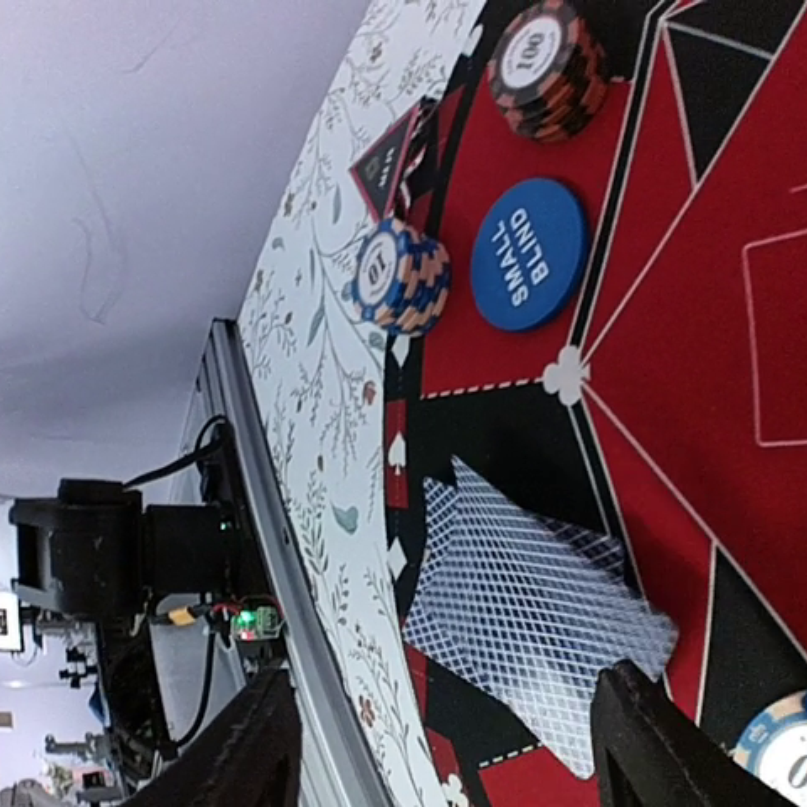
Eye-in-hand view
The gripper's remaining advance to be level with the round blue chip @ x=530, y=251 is 11 centimeters.
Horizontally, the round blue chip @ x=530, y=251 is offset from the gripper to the right.
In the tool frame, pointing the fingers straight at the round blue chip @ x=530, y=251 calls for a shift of 3 centimeters right and 6 centimeters up.
